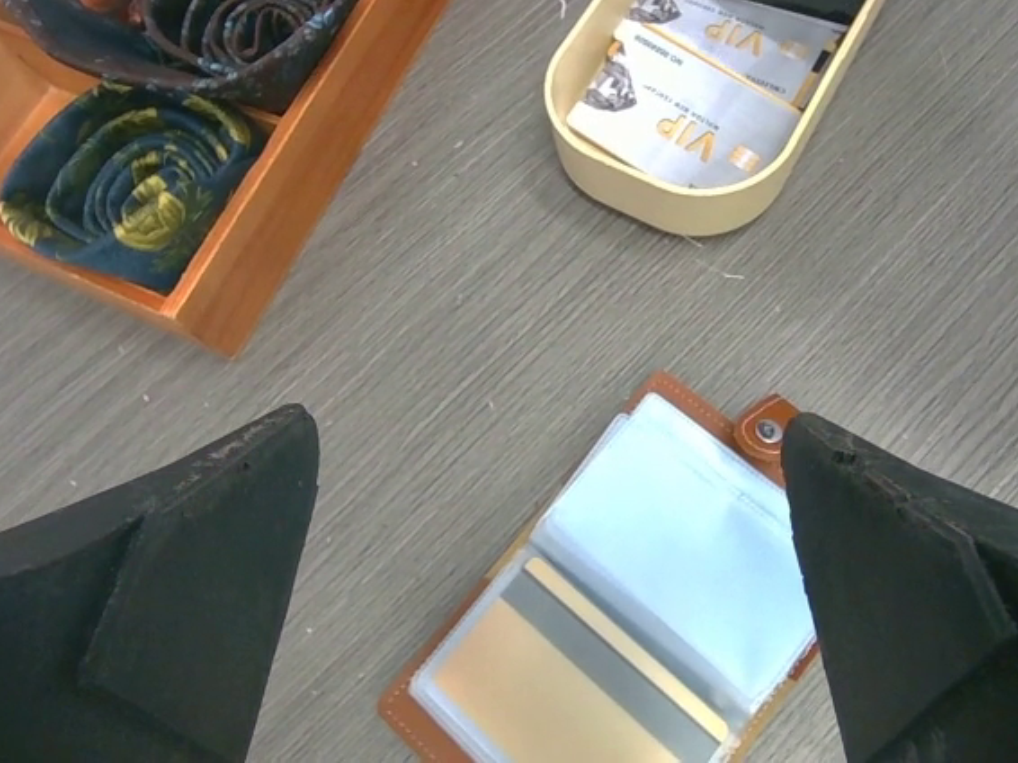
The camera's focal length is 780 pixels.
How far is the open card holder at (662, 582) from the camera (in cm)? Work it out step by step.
Physical size ≈ 10.2 cm
Opposite edges: (533, 520), (770, 719)
Apparent size = √((770 − 533)² + (719 − 520)²) = 309 px
Distance = focal length × physical size ÷ apparent size = 780 × 10.2 ÷ 309 = 25.7 cm
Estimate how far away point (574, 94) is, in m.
0.333
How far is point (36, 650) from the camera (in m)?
0.069
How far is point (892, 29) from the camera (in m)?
0.350
